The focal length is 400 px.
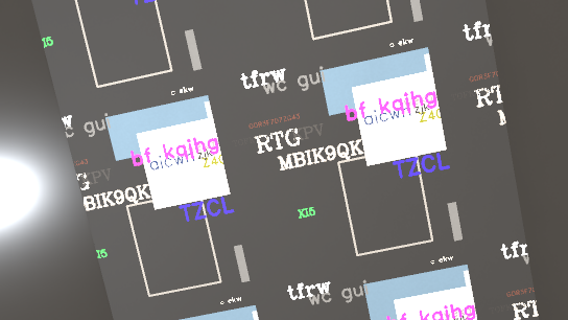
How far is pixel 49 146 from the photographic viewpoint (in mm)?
148

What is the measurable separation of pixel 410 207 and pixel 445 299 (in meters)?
0.033

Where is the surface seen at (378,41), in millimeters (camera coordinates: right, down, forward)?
(30, -38, 127)

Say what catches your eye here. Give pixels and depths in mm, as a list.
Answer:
- book [292, 153]: 132 mm

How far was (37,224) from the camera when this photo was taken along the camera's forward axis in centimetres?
15.2

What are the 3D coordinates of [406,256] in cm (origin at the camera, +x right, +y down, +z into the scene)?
(4.1, 3.2, 13.3)

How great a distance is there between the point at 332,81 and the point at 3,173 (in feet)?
0.406

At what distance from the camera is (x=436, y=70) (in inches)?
4.99

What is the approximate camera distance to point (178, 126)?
133 millimetres

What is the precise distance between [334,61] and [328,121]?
1.9 cm

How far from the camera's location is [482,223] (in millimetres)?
131

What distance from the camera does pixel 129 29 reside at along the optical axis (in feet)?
0.429

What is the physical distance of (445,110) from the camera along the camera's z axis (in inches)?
5.03

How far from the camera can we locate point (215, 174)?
0.134 metres
